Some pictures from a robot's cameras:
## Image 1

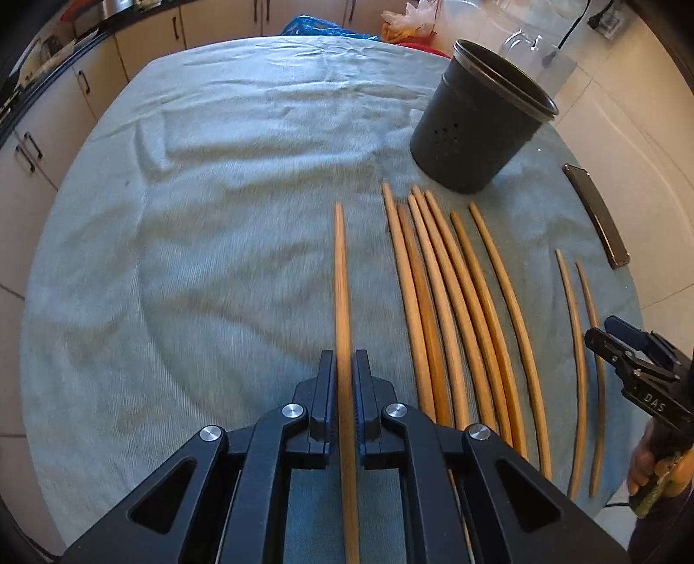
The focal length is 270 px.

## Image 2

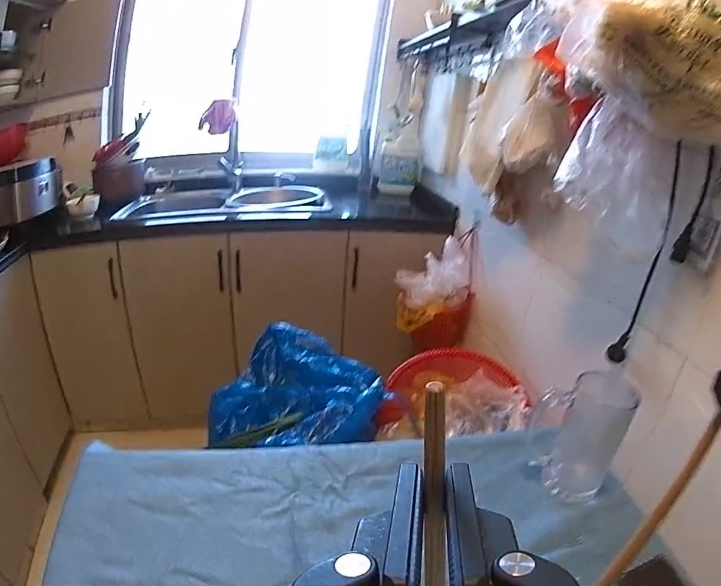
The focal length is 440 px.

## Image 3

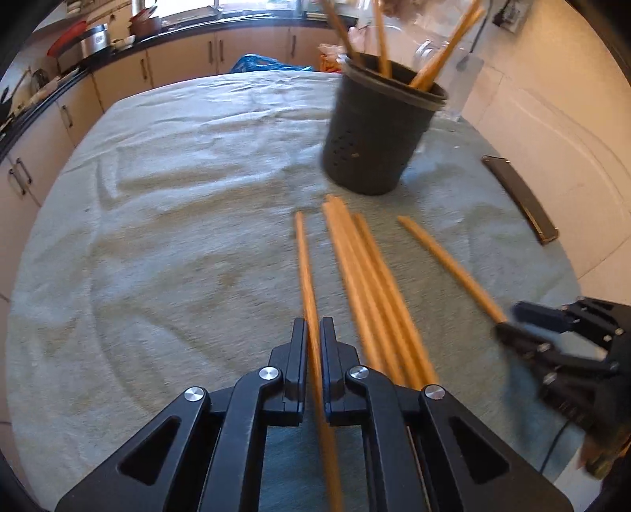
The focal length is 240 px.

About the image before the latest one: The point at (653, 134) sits 524 mm from the camera.
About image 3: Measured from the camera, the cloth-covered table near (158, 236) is 146 mm away.
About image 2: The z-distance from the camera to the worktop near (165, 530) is 388 mm.
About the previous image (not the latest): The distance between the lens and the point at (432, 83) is 1552 mm.
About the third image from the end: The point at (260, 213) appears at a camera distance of 149 mm.
